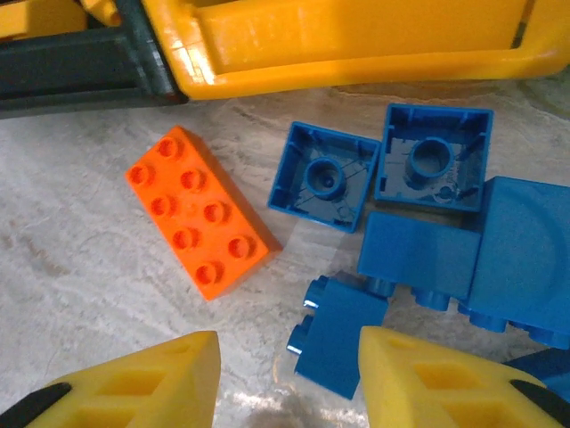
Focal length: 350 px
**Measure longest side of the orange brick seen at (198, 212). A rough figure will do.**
6 cm

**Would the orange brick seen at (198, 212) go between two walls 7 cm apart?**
yes

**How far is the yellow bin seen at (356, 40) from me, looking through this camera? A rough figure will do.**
10 cm

